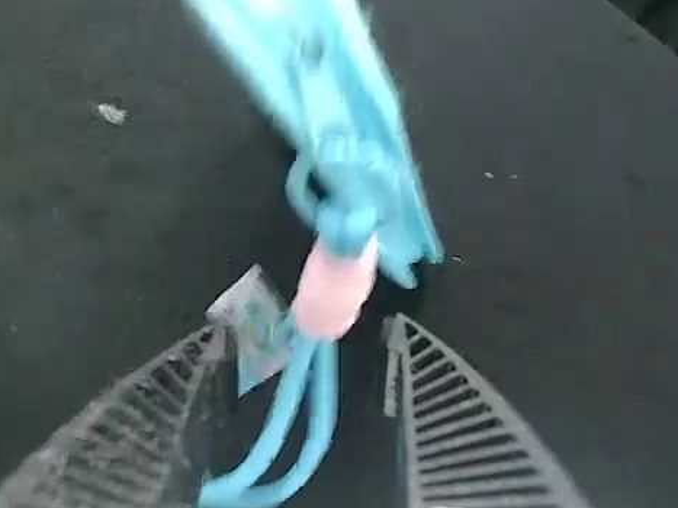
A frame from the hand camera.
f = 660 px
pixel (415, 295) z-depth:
28.8 cm
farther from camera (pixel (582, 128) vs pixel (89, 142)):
pixel (582, 128)
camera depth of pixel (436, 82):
35.2 cm
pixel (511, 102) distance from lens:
35.8 cm
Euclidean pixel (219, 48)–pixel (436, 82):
11.5 cm
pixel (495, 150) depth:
34.0 cm
